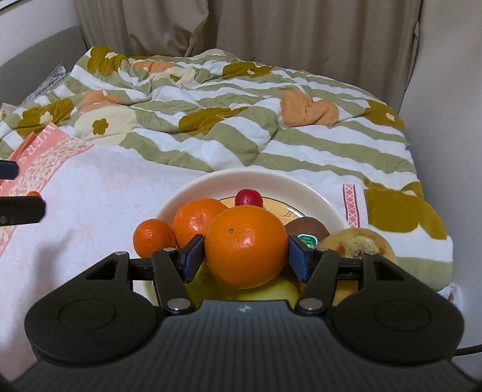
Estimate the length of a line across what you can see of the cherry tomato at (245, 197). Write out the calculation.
Actual size ≈ 2.8 cm
Edges: (235, 197), (262, 198)
Size in the image = √((262 - 235)² + (198 - 197)²) = 27 px
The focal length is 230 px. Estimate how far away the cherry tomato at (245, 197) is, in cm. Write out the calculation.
Distance = focal length × actual size / size in the image = 230 × 2.8 / 27 = 23.9 cm
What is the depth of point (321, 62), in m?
1.072
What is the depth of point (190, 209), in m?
0.195
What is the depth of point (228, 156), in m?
0.545
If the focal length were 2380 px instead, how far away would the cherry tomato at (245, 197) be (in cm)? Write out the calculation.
Distance = focal length × actual size / size in the image = 2380 × 2.8 / 27 = 246.8 cm
